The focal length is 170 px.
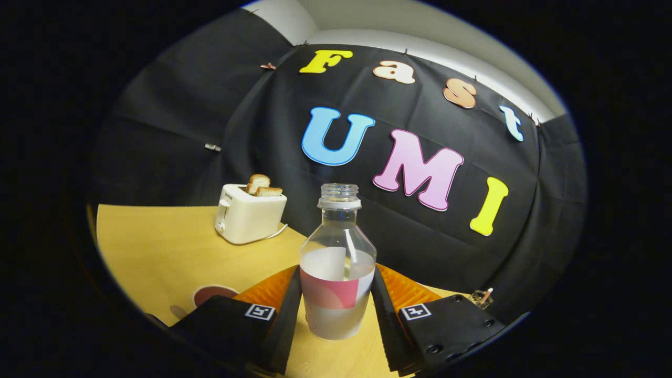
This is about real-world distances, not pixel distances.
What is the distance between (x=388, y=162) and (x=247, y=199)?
0.55 metres

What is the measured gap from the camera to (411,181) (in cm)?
65.3

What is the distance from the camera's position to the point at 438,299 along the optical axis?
6.9 centimetres

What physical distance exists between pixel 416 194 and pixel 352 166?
0.30 metres

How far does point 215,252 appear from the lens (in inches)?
13.14

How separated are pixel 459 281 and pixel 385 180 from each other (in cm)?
67.2

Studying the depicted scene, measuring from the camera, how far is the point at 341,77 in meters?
0.73

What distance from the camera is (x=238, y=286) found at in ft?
0.86

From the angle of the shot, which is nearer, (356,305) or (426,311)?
(426,311)

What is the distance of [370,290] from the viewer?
117 millimetres

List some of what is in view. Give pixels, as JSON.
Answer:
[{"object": "uncapped clear plastic bottle", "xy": [338, 262]}, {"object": "yellow worktop", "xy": [157, 252]}]

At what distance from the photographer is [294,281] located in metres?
0.11

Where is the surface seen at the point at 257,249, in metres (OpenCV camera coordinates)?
(-0.250, 0.183, 0.448)

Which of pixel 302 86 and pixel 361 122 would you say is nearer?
pixel 361 122

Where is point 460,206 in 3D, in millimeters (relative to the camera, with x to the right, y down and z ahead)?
(501, 50, 597)

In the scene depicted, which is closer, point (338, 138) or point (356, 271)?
point (356, 271)

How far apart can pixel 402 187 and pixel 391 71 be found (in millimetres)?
739

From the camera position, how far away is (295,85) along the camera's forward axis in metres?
0.81
